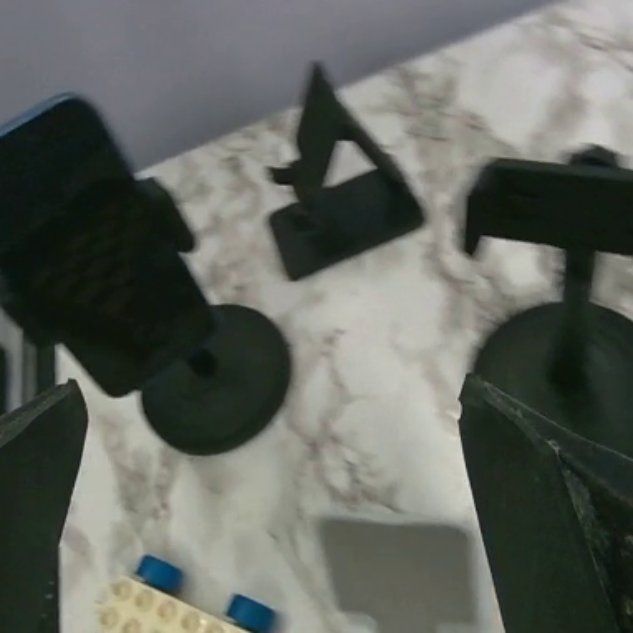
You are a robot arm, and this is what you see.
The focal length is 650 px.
the phone near (45, 193) grasp width ... 2.8 in
viewer distance to the black clamp stand near (570, 358) ... 13.6 in
viewer distance to the phone near (45, 193) ... 10.3 in
